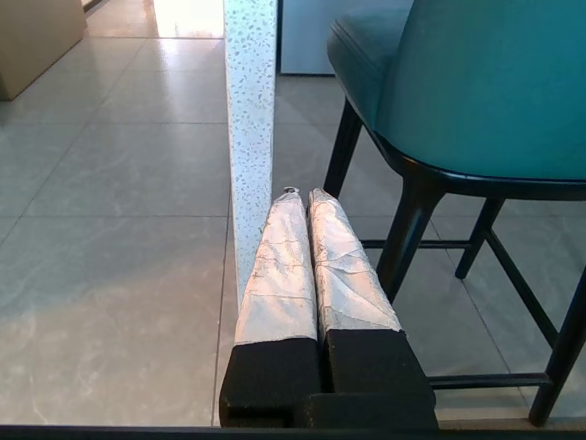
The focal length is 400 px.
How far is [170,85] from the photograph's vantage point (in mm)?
1947

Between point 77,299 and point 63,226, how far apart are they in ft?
0.988

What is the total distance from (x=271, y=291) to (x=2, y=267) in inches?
45.77

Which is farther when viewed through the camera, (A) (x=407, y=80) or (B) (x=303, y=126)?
(B) (x=303, y=126)

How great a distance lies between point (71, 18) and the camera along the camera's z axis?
2304mm

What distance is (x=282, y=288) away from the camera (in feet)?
0.298

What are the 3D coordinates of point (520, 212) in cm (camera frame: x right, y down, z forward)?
(71.8, -2.4, 129.4)

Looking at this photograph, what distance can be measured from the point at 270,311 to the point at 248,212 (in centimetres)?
33.9

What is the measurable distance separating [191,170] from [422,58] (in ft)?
3.689

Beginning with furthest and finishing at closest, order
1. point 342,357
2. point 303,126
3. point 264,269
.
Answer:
point 303,126 > point 264,269 > point 342,357

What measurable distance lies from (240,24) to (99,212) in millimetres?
1036

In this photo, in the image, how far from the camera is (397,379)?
0.072 meters

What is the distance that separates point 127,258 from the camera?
103.1cm

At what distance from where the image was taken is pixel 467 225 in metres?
1.224

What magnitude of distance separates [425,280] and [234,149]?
811mm

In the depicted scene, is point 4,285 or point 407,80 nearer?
point 407,80

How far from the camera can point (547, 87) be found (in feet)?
1.014

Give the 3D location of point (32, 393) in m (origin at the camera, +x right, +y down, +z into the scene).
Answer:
(-0.510, 0.340, 0.735)

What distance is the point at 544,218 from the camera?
4.193 ft

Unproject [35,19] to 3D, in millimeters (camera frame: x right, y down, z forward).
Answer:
(-1296, -1008, 1921)

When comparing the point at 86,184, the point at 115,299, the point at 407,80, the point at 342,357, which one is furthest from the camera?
the point at 86,184

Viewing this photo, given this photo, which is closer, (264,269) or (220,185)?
(264,269)

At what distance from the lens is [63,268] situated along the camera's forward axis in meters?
0.987
